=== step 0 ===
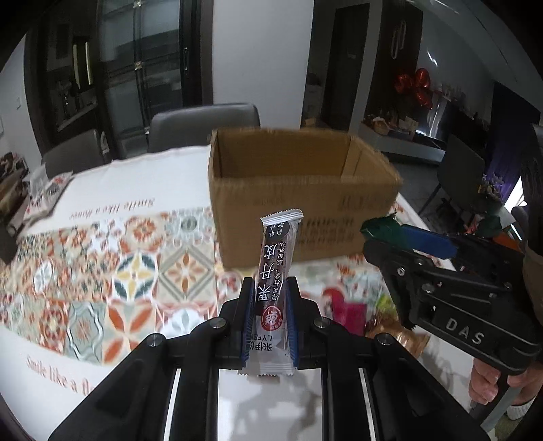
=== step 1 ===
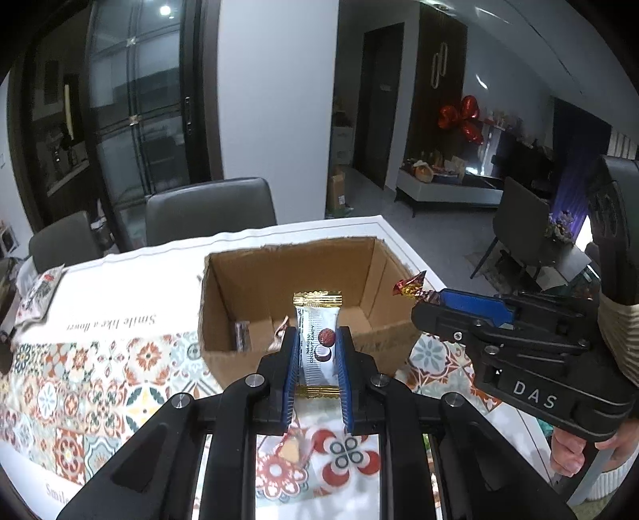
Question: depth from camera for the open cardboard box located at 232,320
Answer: 36.1 cm

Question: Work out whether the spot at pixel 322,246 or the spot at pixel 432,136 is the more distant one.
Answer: the spot at pixel 432,136

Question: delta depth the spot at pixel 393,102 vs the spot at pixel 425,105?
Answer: 29.4 cm

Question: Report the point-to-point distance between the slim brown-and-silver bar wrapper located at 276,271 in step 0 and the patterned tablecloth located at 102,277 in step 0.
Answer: 31.6 cm

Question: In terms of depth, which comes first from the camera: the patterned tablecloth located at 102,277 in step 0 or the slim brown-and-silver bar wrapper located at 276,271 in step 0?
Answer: the slim brown-and-silver bar wrapper

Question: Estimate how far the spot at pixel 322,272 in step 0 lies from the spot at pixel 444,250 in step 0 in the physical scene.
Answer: 19.6 cm

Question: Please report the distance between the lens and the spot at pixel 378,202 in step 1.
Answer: 245.7 cm

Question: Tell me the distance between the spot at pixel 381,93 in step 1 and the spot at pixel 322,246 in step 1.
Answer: 295.4 cm

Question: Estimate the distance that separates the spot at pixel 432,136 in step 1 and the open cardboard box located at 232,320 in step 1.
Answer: 261.1 cm

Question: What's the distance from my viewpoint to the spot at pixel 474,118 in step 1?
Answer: 184.0 cm

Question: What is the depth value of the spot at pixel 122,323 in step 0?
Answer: 21.8 cm

